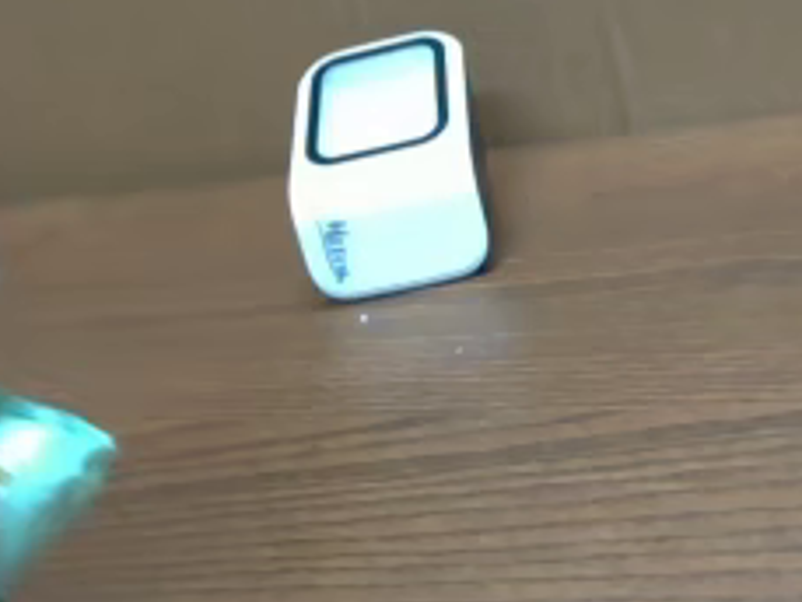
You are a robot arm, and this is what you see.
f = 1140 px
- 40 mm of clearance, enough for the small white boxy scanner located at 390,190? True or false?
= false
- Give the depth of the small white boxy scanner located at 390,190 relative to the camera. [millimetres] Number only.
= 530
